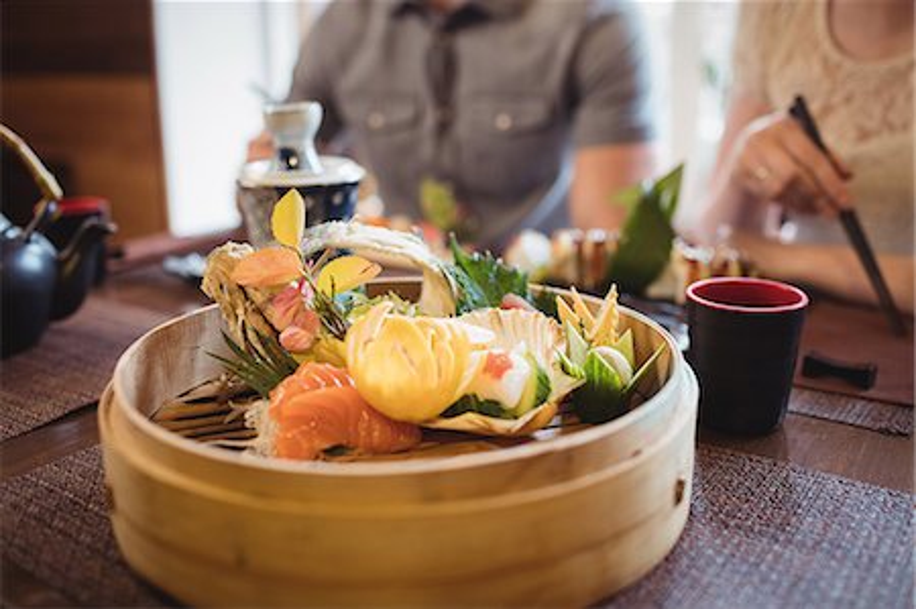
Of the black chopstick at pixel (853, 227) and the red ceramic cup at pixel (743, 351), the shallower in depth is the red ceramic cup.
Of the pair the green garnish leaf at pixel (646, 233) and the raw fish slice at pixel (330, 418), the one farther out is the green garnish leaf.
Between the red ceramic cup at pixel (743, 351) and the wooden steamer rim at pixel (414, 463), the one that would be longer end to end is the wooden steamer rim.
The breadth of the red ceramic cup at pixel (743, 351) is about 5.7 cm.
